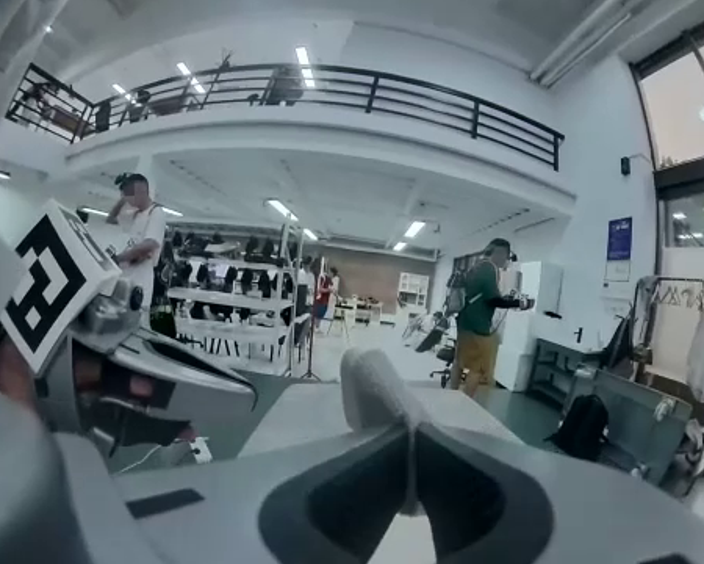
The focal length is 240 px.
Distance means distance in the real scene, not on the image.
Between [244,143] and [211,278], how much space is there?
5.599ft

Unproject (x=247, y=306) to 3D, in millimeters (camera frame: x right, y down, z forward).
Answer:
(-1188, 256, 2689)

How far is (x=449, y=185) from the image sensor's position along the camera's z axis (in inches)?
98.90

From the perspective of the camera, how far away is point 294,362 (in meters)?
3.316

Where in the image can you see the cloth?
(374, 384)

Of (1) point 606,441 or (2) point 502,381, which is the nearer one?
(1) point 606,441

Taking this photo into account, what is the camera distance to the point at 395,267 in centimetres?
523.3

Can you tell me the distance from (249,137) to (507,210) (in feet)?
12.581

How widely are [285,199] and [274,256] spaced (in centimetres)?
213.0

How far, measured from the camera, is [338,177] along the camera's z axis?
3591 mm

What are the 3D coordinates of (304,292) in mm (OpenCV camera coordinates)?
(-675, 139, 3402)

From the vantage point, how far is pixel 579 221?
6.716 feet

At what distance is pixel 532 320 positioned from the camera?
7.397 feet

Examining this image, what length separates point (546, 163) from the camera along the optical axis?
2.429m

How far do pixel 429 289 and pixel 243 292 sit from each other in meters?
3.748

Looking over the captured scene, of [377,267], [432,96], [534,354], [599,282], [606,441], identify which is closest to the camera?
[606,441]

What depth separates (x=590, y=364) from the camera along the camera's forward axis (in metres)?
1.415

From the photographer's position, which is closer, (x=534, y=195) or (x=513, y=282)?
(x=534, y=195)
